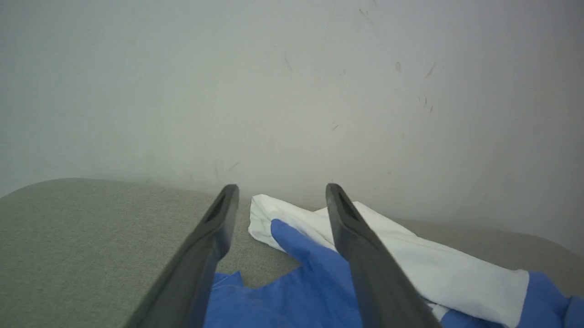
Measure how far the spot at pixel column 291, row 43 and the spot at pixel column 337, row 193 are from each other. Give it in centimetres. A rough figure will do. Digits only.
37
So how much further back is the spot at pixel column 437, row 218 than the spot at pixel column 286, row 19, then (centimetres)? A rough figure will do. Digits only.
20
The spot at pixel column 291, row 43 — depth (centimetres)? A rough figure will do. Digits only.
39
